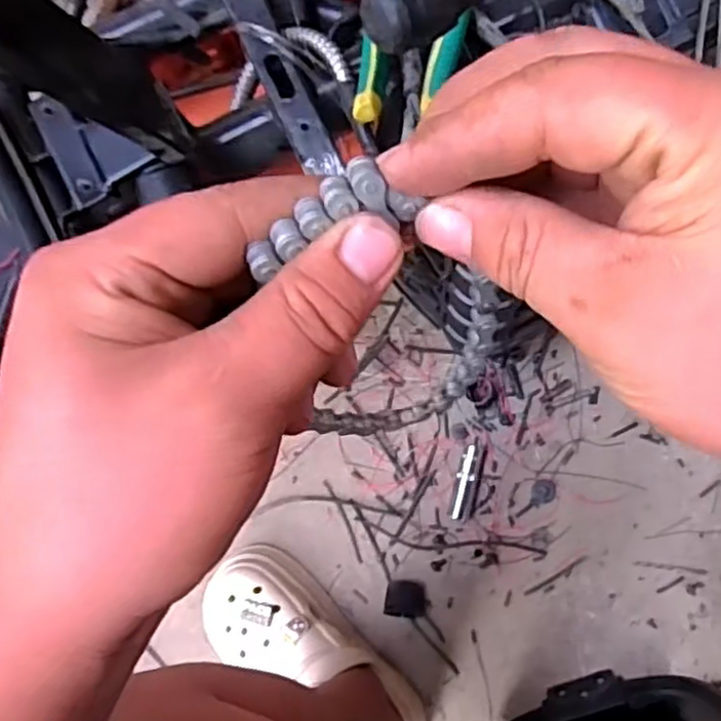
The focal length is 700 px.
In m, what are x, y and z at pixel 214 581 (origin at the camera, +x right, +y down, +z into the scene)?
(-0.147, 0.238, 0.751)

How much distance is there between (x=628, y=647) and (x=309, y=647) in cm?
33.9

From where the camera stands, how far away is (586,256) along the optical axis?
0.16 meters

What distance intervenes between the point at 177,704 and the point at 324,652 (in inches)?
14.82

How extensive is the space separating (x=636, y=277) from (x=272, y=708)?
359mm

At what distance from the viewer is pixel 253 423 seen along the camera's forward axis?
6.88 inches

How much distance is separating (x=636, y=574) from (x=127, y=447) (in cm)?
66.2

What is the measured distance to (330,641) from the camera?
0.70 metres

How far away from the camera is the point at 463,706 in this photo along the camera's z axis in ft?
2.38

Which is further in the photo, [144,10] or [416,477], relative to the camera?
[416,477]

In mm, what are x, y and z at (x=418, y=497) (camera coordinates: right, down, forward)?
(66, 155, 752)

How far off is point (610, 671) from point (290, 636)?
341 mm

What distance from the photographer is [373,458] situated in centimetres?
77.1

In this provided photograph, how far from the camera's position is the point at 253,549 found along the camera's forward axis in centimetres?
78.4

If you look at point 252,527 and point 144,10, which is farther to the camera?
point 252,527

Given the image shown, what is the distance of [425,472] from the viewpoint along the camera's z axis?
2.476ft

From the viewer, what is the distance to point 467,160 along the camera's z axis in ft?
0.55

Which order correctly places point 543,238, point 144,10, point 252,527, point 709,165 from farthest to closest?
point 252,527, point 144,10, point 543,238, point 709,165

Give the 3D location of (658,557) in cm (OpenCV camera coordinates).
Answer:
(32.1, 21.5, 68.7)

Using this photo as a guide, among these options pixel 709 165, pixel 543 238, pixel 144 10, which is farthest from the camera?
pixel 144 10

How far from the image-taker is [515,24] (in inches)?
19.60

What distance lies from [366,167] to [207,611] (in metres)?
0.67

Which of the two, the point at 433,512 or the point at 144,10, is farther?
the point at 433,512
